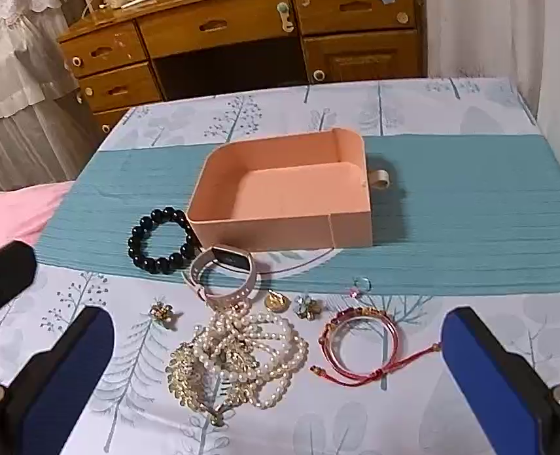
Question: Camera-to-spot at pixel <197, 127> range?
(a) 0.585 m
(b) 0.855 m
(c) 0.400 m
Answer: a

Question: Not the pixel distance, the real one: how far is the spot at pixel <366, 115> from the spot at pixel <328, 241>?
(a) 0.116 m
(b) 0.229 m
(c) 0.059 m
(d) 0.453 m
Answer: b

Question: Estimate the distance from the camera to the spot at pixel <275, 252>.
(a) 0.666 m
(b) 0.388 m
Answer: b

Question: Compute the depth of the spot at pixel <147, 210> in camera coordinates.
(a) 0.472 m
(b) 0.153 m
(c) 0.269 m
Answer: a

